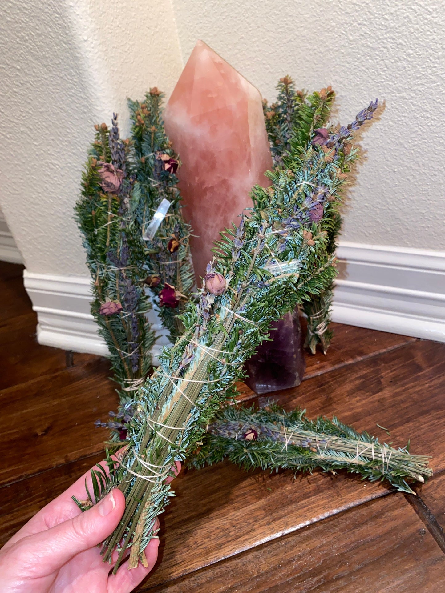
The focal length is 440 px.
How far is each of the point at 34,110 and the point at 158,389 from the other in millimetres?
556

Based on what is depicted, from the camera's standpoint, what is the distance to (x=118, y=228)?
0.69 meters

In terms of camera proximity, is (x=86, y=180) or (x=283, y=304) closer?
(x=283, y=304)

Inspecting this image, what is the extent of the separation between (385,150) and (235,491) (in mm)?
600

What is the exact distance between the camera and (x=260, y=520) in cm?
60

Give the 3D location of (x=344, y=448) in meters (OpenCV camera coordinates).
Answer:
(0.17, 0.21, 0.62)

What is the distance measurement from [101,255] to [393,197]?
0.52 metres

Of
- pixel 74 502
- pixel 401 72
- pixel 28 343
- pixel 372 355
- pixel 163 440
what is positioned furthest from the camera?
pixel 28 343

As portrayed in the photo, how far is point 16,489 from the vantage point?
0.72 m

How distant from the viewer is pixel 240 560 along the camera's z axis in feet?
1.86

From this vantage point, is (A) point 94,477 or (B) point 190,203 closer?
(A) point 94,477

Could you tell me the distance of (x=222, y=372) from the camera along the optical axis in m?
0.47

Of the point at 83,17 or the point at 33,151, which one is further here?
the point at 33,151

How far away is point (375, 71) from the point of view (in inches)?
27.4

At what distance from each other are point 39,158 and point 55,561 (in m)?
0.65

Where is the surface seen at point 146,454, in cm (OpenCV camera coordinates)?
(-8, 17, 47)

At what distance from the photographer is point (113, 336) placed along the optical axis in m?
0.76

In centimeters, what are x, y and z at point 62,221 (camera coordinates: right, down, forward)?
(-31, -15, 86)

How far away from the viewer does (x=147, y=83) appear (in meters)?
0.77

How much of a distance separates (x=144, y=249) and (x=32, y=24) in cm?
37

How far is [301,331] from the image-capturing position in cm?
80

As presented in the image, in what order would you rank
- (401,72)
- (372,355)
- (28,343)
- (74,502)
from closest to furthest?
1. (74,502)
2. (401,72)
3. (372,355)
4. (28,343)

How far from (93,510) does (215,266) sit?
0.95ft
